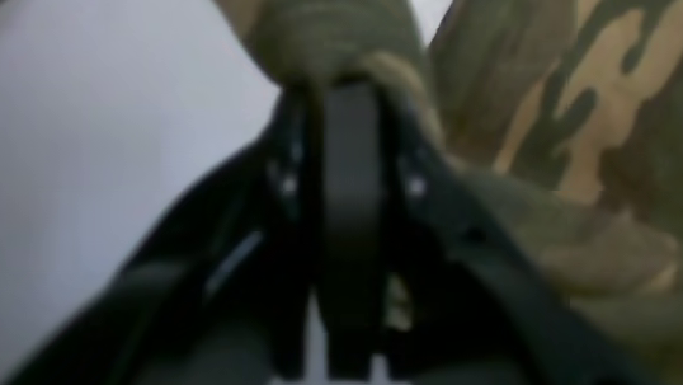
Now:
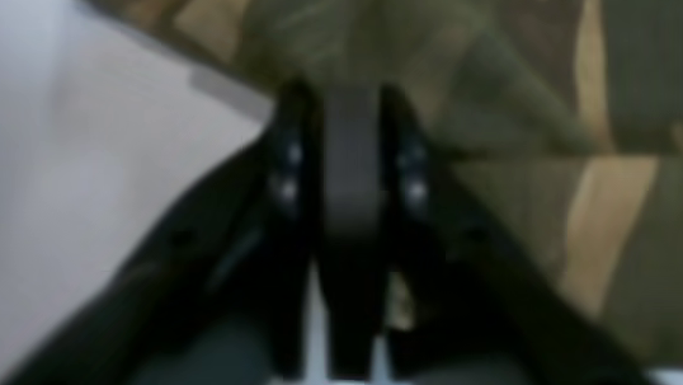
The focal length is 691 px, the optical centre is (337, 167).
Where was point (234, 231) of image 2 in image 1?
on the gripper
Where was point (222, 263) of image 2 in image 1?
on the gripper
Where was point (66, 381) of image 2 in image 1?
on the gripper
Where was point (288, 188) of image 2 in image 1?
on the gripper
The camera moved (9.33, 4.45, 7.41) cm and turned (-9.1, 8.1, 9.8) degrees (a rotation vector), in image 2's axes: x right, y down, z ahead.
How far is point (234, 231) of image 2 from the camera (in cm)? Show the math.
Match in image 1: it moves with the camera, so can't triangulate
Depth ≈ 8.5 cm
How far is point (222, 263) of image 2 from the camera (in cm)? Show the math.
Match in image 1: it moves with the camera, so can't triangulate
Depth ≈ 8.0 cm
